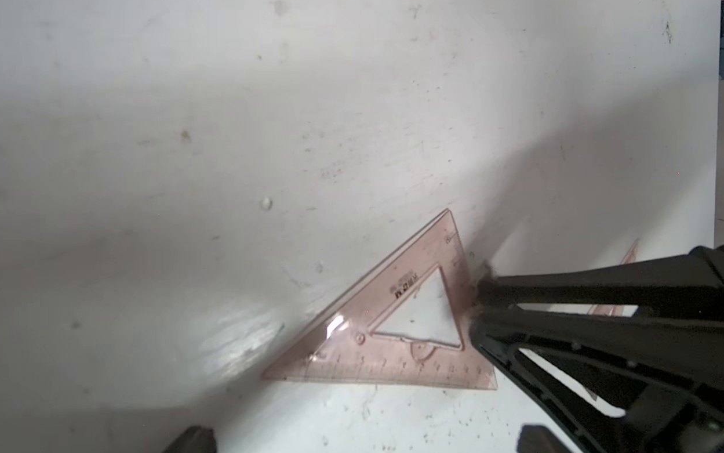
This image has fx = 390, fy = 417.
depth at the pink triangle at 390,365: 13.7 cm
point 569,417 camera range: 13.6 cm
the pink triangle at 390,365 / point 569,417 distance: 6.5 cm
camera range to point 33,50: 7.2 cm
